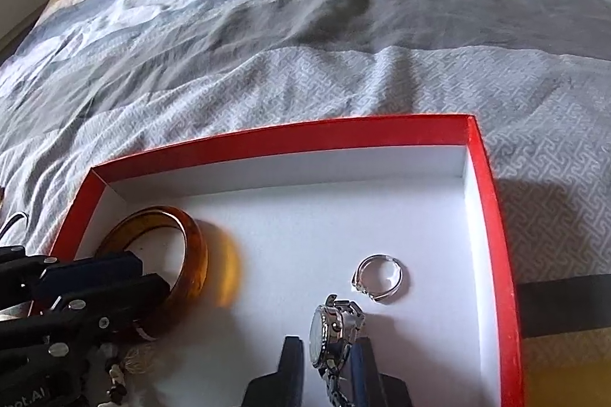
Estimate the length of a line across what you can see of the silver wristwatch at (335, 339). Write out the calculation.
Physical span ≈ 3.6 cm
Edge pixels: (328, 397), (340, 300)
Span in the image = √((340 - 328)² + (397 - 300)²) = 98 px
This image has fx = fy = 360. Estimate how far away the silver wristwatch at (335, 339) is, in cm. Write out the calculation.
Distance = focal length · physical span / span in the image = 360 · 3.6 / 98 = 13.2 cm
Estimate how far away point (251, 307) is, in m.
0.153
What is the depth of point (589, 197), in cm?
13.8
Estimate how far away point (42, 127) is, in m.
0.304
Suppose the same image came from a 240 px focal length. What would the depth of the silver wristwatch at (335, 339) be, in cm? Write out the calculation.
Distance = focal length · physical span / span in the image = 240 · 3.6 / 98 = 8.8 cm
